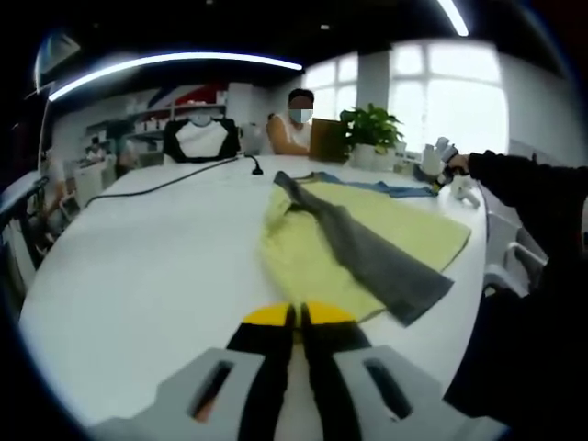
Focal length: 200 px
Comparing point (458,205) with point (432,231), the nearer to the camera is point (432,231).
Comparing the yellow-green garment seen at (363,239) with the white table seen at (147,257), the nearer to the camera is the white table.
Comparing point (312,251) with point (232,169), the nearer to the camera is point (312,251).
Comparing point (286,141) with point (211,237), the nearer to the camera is point (211,237).
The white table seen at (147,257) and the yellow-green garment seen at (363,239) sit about 26.0 cm from each other.
